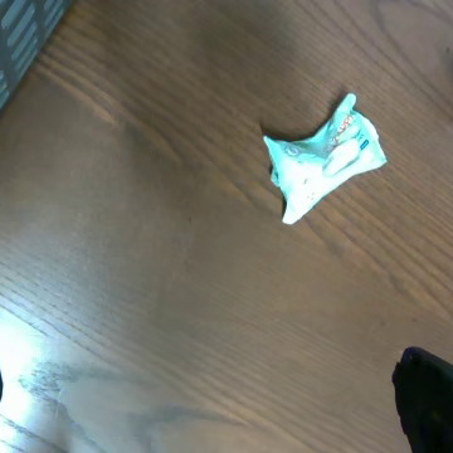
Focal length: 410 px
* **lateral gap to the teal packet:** Right by 107 mm
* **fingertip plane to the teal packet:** 279 mm
